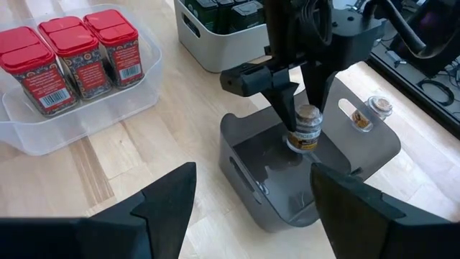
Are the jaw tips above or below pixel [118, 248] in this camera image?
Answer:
above
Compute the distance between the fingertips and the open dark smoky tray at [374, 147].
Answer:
about 265 millimeters
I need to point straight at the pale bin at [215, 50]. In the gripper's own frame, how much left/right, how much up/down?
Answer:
36 millimeters left; 46 millimeters up
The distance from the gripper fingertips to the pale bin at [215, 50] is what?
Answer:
about 287 millimeters
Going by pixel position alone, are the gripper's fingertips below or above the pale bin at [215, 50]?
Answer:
below
